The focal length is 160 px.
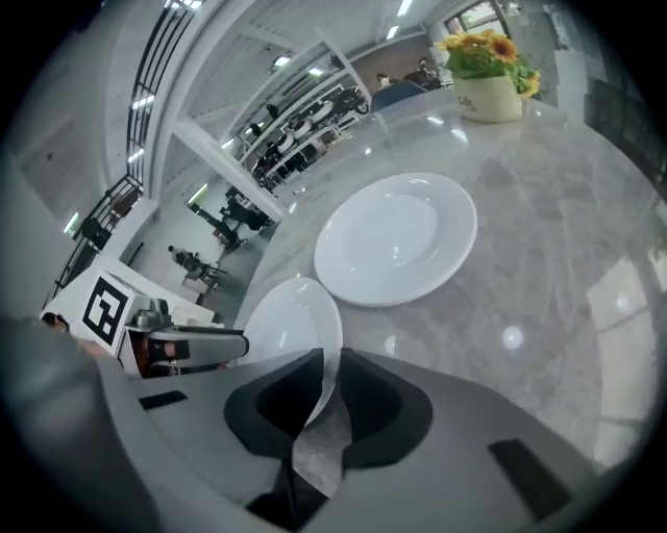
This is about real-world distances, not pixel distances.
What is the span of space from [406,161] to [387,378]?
262 mm

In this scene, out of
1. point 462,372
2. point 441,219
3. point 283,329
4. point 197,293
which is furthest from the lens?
point 197,293

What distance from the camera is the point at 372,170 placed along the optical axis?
0.236 meters

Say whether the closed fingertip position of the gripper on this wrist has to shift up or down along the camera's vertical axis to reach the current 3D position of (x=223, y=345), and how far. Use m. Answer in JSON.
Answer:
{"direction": "down", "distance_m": 0.023}

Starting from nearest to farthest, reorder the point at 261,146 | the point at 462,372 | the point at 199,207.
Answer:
the point at 462,372 → the point at 261,146 → the point at 199,207

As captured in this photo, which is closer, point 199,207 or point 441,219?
point 441,219

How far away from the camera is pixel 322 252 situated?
16.7 cm

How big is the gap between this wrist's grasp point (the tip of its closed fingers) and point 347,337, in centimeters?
2.0

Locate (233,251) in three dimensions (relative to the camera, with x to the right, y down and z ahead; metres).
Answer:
(-2.636, -0.421, 3.641)

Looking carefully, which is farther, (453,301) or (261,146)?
(261,146)

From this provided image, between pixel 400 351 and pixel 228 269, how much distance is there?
3.845 metres

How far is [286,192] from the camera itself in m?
2.550

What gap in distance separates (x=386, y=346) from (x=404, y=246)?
0.259ft

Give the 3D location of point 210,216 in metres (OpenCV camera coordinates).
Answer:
(-3.591, -1.483, 3.653)

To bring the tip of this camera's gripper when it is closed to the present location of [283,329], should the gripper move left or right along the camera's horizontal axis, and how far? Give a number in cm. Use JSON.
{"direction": "left", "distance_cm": 4.4}

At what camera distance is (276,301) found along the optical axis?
0.518 ft

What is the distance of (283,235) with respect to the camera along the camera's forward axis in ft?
0.976

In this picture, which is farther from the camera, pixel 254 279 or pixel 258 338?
pixel 254 279

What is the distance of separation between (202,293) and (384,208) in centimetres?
432.5

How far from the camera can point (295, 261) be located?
0.218 m

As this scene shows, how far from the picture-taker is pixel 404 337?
3.67 inches

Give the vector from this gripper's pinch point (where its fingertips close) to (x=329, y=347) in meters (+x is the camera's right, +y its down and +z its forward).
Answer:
(0.003, 0.012, 0.013)

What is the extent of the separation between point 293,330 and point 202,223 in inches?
203.68

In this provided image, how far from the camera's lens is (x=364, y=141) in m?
0.366

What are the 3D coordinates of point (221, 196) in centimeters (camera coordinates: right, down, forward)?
(-337.1, -212.1, 378.9)

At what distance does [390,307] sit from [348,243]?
8.1 cm

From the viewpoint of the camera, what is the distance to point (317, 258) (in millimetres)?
164
